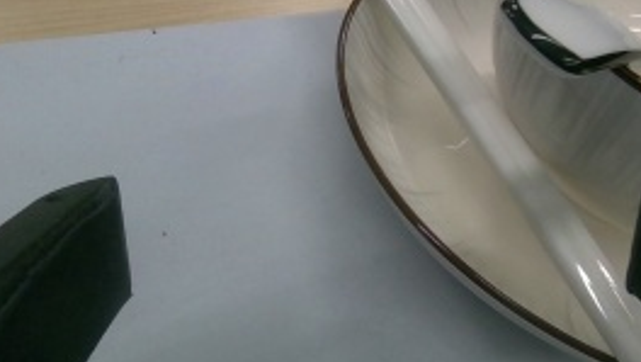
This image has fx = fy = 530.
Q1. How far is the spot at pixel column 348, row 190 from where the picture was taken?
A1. 165 mm.

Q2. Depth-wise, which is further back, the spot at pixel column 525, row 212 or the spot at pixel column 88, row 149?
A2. The spot at pixel column 88, row 149.

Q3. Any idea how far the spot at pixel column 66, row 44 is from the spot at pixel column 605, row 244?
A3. 190 mm.

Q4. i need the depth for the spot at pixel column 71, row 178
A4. 157 mm.

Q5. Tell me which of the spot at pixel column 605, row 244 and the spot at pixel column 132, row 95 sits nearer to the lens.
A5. The spot at pixel column 605, row 244.

